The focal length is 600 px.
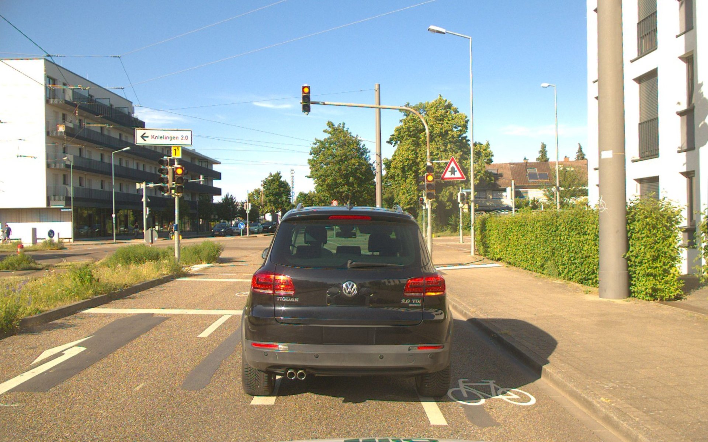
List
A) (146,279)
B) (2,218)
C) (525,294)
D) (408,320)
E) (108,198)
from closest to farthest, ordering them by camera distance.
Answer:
(408,320) → (525,294) → (146,279) → (2,218) → (108,198)

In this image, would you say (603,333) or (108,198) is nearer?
(603,333)

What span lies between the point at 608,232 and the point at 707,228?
7.32 ft

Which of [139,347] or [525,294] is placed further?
[525,294]

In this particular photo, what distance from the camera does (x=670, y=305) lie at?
380 inches

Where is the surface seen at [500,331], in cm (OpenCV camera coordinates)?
(192, 148, 812)

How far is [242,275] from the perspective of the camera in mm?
17082

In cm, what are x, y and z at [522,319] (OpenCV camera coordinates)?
(241, 144, 882)

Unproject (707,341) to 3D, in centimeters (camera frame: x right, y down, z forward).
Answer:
(399, 136, 684)

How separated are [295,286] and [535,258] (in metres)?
12.8

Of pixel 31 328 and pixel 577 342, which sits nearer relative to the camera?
pixel 577 342

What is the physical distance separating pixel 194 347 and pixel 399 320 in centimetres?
361

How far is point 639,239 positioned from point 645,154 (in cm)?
785

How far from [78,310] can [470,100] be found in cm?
1746

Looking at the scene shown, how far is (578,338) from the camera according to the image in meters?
7.38

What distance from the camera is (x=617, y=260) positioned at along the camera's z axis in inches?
422

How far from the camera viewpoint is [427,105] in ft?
173

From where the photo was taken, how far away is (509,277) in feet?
49.5

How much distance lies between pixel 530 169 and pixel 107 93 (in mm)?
51664

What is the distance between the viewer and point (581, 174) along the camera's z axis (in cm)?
6264

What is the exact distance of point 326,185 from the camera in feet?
224

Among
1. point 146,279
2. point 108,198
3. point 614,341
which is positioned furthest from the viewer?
point 108,198

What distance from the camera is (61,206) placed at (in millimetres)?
55642
